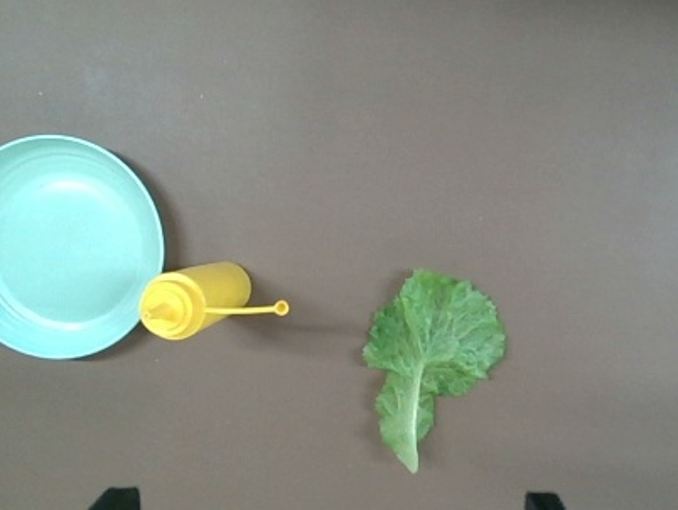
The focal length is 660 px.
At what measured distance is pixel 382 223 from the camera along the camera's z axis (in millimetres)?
589

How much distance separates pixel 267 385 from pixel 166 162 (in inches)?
8.79

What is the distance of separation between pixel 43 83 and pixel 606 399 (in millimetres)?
588

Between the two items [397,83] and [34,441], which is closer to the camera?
[397,83]

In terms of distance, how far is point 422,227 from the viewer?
586mm

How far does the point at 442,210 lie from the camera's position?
0.584 metres

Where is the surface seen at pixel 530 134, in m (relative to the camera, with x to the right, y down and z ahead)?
(0.170, -0.107, 0.572)

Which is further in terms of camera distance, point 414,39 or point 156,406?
point 156,406

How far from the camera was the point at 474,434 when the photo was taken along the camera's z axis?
593mm

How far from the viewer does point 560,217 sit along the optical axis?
57.4 centimetres

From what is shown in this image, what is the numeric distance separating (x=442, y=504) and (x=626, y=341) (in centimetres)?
22.6

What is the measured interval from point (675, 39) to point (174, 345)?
1.727 feet

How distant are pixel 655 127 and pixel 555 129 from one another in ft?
0.288

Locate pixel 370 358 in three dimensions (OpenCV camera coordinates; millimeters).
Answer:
(28, 93, 585)

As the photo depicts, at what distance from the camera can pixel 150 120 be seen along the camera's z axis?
0.603 meters

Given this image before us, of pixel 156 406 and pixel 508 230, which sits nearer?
pixel 508 230

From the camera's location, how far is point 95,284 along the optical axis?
0.608 m

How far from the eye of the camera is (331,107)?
0.587 meters

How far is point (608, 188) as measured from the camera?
0.568 metres

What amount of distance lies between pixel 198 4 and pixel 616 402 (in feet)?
1.710

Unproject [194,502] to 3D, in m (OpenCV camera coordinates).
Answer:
(-0.136, 0.234, 0.621)
